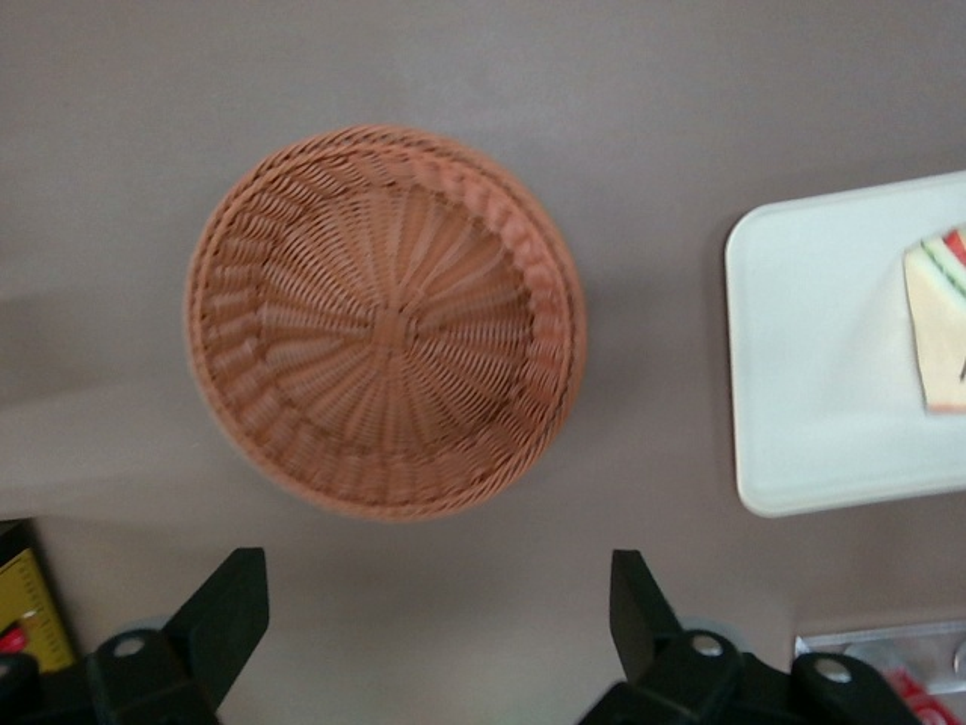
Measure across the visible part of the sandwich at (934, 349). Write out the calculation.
Physical size ~ 14.8 cm
Opposite edges: (934, 236), (934, 413)
Size in pixels = 413 - 236 = 177 px
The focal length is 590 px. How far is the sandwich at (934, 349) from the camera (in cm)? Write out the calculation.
Distance from the camera = focal length * physical size / size in pixels = 590 * 14.8 / 177 = 49.3 cm
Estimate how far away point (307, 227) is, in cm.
44.4
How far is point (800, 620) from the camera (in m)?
0.56
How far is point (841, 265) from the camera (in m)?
0.46
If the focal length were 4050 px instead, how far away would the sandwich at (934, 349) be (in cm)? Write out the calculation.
Distance from the camera = focal length * physical size / size in pixels = 4050 * 14.8 / 177 = 338.6 cm
